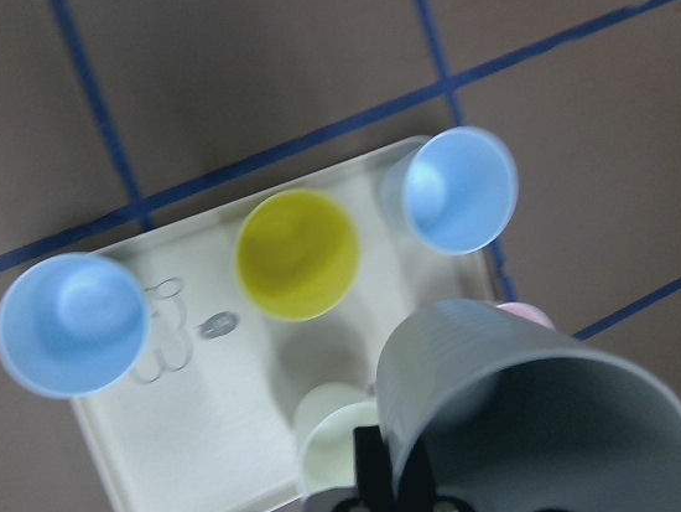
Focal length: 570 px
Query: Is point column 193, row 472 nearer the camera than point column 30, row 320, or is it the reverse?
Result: point column 30, row 320
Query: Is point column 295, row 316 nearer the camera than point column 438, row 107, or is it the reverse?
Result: point column 295, row 316
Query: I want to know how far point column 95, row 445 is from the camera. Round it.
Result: 41 cm
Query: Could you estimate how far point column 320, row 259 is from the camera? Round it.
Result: 42 cm
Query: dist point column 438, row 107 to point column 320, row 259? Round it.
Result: 19 cm
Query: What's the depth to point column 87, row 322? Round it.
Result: 39 cm
